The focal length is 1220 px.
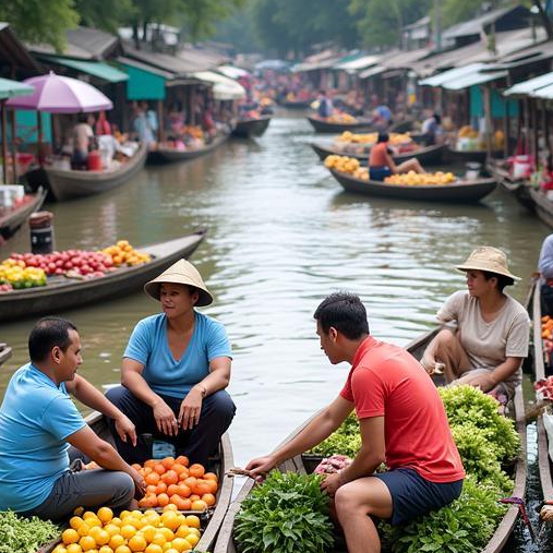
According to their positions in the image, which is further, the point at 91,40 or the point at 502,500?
the point at 91,40

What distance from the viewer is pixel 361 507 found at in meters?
5.68

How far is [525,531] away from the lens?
749cm

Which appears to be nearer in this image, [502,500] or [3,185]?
[502,500]

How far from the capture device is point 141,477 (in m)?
6.77

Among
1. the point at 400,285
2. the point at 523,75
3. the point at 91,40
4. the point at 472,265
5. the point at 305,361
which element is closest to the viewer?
the point at 472,265

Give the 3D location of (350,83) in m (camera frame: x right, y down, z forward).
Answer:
(4.76, -12.23, 78.65)

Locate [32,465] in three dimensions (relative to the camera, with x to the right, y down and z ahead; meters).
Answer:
(-1.26, 0.98, 6.36)

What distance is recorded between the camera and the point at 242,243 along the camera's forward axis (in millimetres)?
20828

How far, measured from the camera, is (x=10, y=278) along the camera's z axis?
14359 millimetres

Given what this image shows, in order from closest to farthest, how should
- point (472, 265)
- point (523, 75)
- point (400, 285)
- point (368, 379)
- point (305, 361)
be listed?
point (368, 379), point (472, 265), point (305, 361), point (400, 285), point (523, 75)

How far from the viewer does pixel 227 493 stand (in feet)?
21.6

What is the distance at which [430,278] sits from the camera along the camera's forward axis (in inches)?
668

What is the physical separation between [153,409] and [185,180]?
24.9 metres

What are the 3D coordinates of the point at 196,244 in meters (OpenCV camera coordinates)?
(-1.06, -0.42, 16.61)

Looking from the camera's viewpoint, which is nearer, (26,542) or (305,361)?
(26,542)

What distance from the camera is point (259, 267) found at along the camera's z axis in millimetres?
18391

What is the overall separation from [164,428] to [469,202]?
18081 mm

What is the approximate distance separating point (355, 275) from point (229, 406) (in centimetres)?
1012

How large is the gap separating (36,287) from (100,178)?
13286 mm

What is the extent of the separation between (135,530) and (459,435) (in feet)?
6.43

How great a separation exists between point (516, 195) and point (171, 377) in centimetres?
1776

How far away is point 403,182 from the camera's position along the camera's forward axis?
82.9ft
